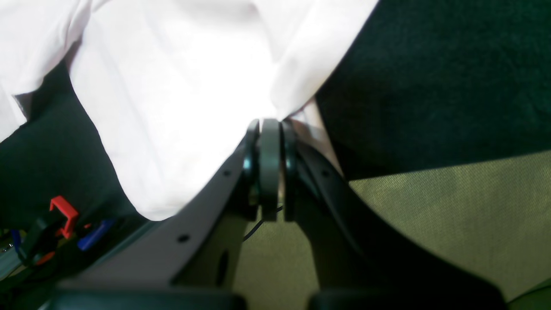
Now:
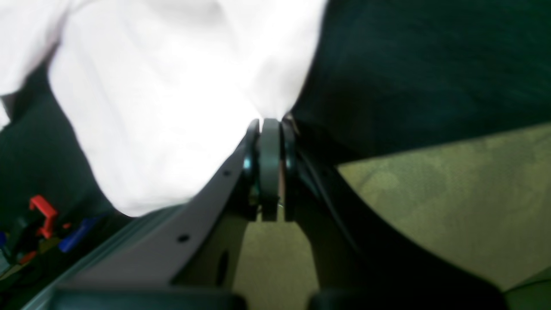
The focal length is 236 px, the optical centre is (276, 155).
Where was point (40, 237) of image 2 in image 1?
[60, 238]
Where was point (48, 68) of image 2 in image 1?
[69, 68]
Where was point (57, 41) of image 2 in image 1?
[77, 40]
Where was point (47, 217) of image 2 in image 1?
[68, 218]
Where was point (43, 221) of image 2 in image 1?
[63, 222]
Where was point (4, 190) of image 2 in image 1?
[25, 190]
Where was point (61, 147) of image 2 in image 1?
[83, 149]
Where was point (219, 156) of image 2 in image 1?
hidden
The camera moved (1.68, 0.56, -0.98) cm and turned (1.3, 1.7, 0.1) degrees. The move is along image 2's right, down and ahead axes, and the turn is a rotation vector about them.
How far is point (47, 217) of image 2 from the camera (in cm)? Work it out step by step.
In image 1: (68, 218)
Lens distortion: small
With the camera's turn undone = (68, 218) rotated by (-1.3, -1.7, -0.1) degrees = (54, 226)
Shift in y = 226 - 217 = 9 px, too small to triangulate
Estimated depth ~ 23.1 cm
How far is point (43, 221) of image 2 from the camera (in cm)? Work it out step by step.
In image 1: (63, 222)
Lens distortion: small
With the camera's turn undone = (63, 222) rotated by (-1.3, -1.7, -0.1) degrees = (49, 230)
Shift in y = 230 - 221 = 9 px, too small to triangulate
Estimated depth ~ 23.5 cm
